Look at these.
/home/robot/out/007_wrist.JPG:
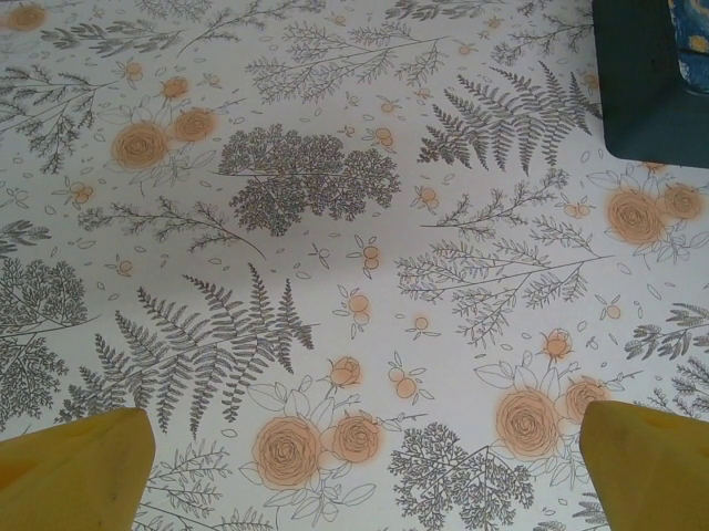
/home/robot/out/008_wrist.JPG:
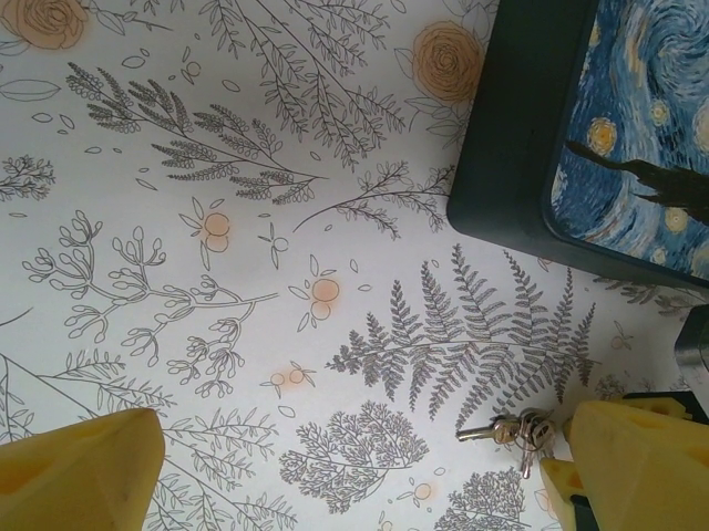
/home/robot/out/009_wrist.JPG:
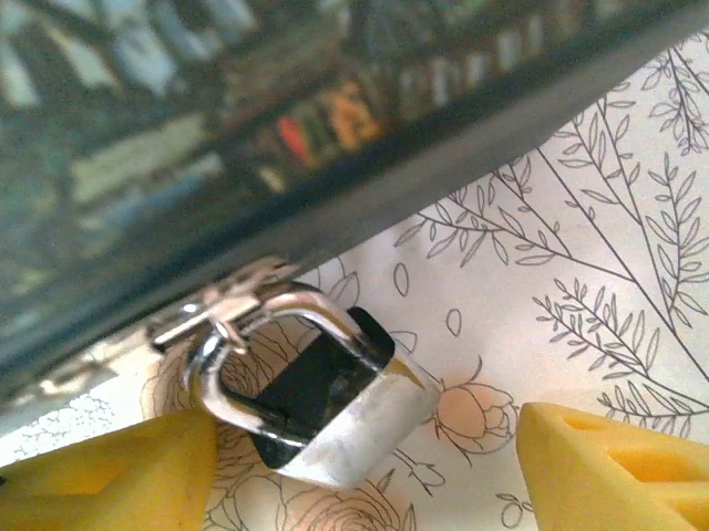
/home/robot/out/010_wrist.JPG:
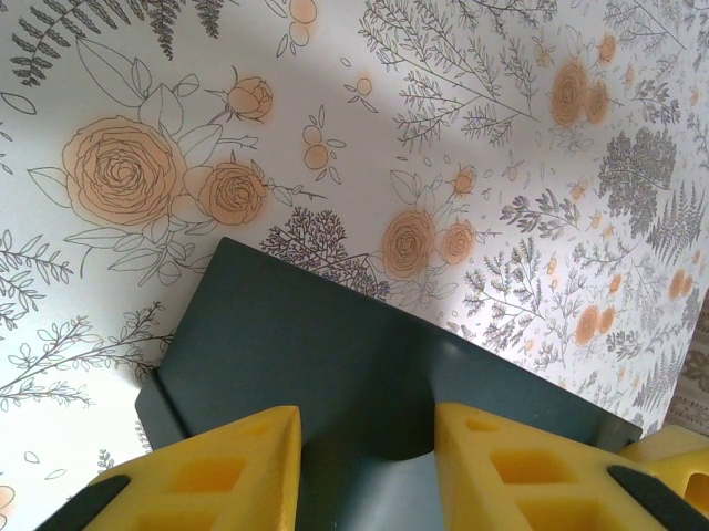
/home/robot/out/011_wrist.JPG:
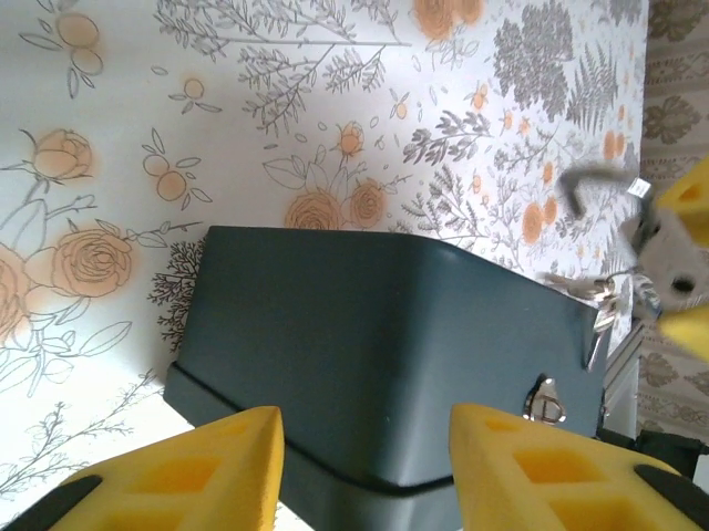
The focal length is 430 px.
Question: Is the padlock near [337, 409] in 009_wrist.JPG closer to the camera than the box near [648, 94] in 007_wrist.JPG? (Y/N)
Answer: Y.

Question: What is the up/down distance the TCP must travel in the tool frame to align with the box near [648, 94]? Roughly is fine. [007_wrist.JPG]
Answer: Up 51 millimeters.

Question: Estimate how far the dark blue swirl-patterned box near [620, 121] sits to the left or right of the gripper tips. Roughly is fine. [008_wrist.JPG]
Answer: Right 93 millimeters.

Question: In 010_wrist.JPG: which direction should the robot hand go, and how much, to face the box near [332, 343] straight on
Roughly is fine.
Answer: Left 8 millimeters / up 9 millimeters.

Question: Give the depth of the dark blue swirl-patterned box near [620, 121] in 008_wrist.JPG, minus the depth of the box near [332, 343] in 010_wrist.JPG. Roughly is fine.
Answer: 50 millimeters.

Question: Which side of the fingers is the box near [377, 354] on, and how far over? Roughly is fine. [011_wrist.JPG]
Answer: Right 3 millimeters.

